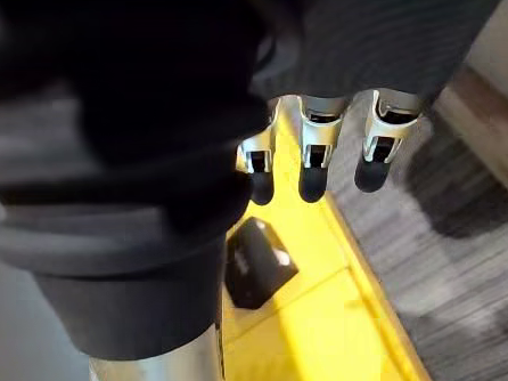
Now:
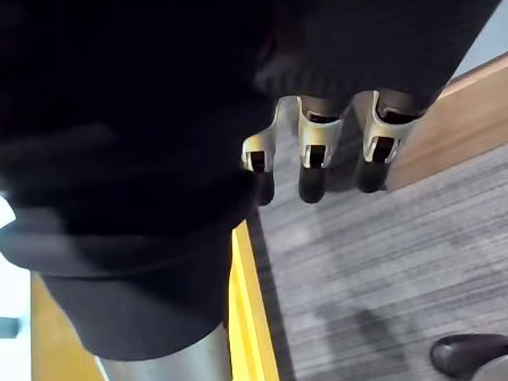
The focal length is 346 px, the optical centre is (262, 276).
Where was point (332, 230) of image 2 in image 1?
[479, 282]
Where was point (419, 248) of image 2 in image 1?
out of view
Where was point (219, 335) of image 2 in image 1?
on the gripper
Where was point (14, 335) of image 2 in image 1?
out of view
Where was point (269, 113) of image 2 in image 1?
on the gripper
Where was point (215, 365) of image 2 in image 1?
on the gripper
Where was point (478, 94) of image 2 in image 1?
out of view
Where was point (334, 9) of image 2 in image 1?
on the gripper
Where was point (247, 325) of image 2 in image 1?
out of view
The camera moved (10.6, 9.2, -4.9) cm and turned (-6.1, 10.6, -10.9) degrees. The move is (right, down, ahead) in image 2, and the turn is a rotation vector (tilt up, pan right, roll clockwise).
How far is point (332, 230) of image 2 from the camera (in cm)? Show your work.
In image 1: (479, 282)
Lens distortion: small
Corrected for the turn = (479, 282) rotated by (6.1, -10.6, 10.9) degrees = (397, 278)
Disparity in x = 397 - 332 = 65 px
Pixels from centre = 397 - 262 = 135 px
Depth = (focal length × move right - pixels from centre × move ahead) / disparity = (346 × 10.6 - 135 × (-4.9)) / 65 = (3667.6 - (-661.5)) / 65 = 4329.1 / 65 = 66.6 cm
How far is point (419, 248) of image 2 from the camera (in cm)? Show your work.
In image 1: out of view, so can't triangulate
Depth ≈ 59.5 cm
